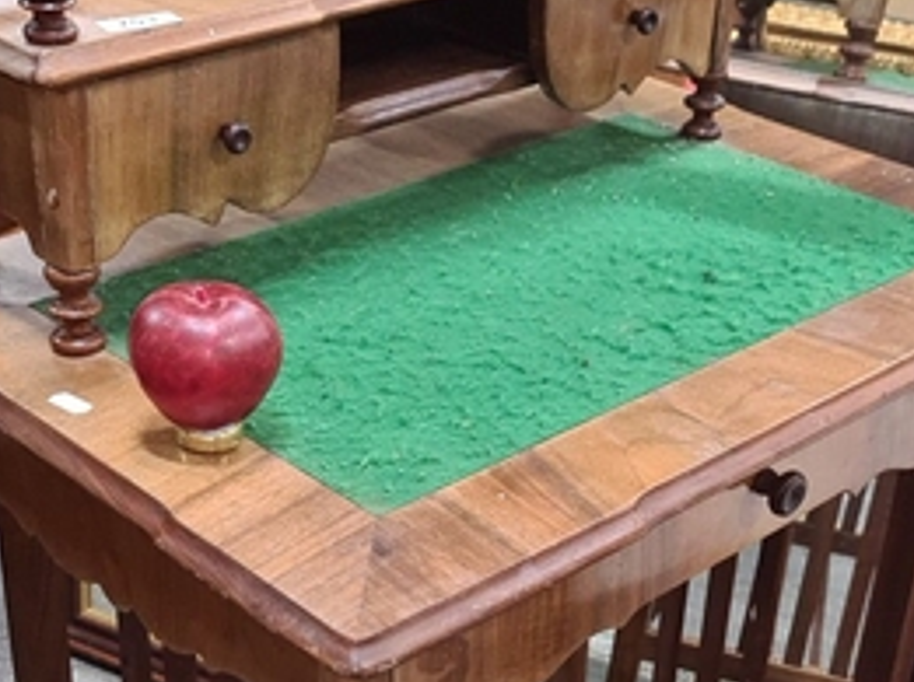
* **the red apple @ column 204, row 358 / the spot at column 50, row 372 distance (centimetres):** 14
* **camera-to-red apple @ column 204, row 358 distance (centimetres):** 132
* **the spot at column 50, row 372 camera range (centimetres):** 143
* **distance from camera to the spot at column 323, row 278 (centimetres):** 153
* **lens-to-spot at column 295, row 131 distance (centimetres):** 149
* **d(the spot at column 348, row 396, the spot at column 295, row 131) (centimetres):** 17
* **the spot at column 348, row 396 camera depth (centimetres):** 142
